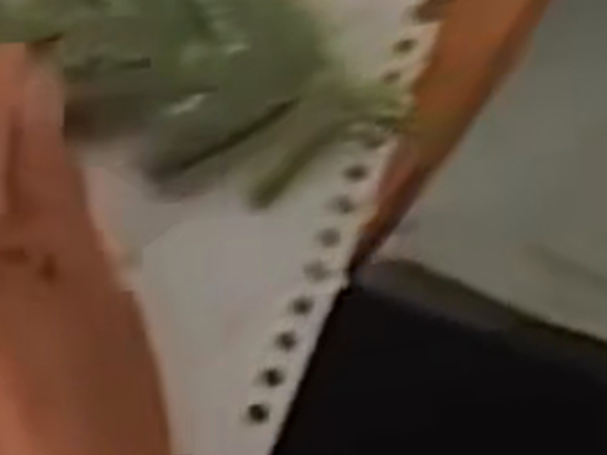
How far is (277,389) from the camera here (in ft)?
1.072

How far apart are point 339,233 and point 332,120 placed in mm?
24

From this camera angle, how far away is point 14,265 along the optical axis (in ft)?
0.881

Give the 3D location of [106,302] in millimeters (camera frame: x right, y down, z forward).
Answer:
(-35, 13, 284)

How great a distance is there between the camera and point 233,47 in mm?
348

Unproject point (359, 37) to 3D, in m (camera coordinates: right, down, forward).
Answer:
(0.012, -0.043, 0.359)

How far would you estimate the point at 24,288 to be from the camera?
0.267 metres

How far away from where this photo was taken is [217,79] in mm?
345

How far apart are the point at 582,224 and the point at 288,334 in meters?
0.701

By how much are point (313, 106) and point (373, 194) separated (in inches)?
0.90

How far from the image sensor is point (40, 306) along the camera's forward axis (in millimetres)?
268

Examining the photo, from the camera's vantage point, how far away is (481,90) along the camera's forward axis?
1.186ft

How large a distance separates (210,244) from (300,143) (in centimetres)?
2.9

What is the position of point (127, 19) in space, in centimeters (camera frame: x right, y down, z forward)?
(-3.8, -4.5, 34.4)

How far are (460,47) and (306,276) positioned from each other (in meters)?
0.066

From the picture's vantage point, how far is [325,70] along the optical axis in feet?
1.137

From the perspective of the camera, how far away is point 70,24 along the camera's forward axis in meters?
0.346
